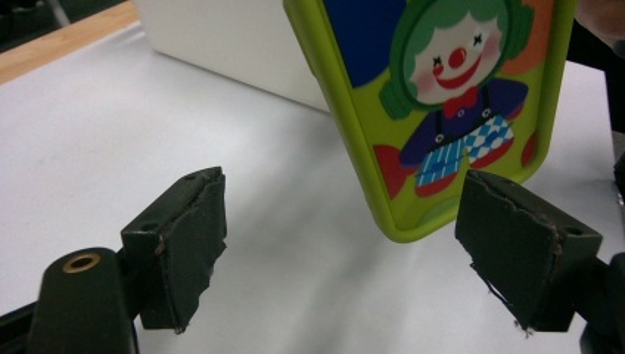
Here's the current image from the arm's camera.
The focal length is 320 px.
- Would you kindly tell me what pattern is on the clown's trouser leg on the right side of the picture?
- Blue and white checks
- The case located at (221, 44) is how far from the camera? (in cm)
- Measured from the camera, the case located at (221, 44) is 27.1 cm away.
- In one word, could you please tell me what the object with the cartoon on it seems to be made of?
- Plastic
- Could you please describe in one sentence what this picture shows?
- Two dark gripper fingers are open above a white surface, with a green-edged item showing a cartoon clown held near them and a white box-like object behind.
